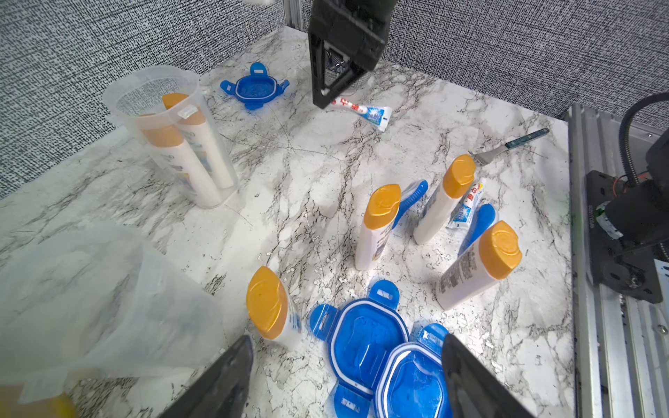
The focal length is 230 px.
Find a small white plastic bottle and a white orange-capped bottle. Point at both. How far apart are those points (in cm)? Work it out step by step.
Small white plastic bottle: pixel (458, 177), depth ≈ 21.3 cm
White orange-capped bottle: pixel (386, 196), depth ≈ 19.5 cm
Difference in the image plane ≈ 7.0 cm
Depth difference = 21.3 − 19.5 = 1.8 cm
Distance = √(difference in the image plane² + depth difference²) = √(7.0² + 1.8²) = 7.2 cm
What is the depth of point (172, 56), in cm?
43.5
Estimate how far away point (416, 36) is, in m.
0.56
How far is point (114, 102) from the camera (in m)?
0.21
